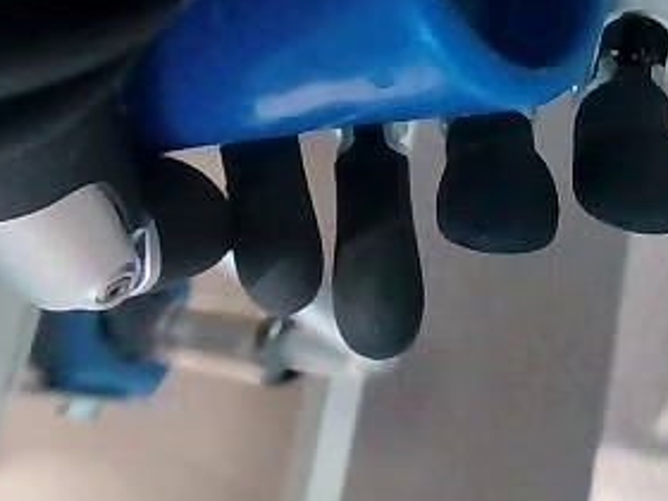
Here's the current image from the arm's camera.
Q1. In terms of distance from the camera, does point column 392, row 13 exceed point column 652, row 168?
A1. No.

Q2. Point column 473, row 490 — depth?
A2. 0.608 meters.

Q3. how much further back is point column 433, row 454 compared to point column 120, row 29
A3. 0.580 meters.

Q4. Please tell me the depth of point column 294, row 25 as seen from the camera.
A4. 0.073 meters.

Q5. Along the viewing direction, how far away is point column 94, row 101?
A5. 0.068 meters.

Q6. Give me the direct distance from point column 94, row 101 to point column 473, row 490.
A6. 0.595 meters.

